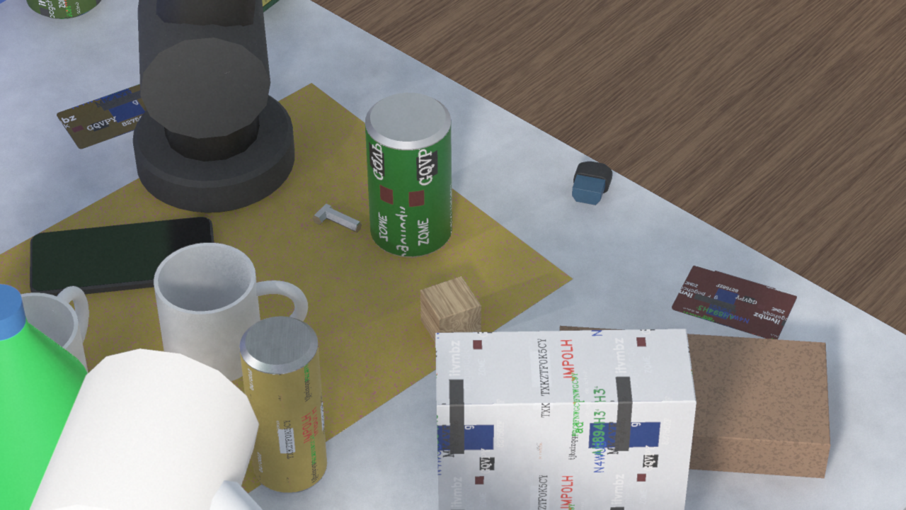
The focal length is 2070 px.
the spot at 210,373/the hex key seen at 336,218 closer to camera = the spot at 210,373
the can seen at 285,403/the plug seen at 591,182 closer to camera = the can
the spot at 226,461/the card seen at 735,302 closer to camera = the spot at 226,461
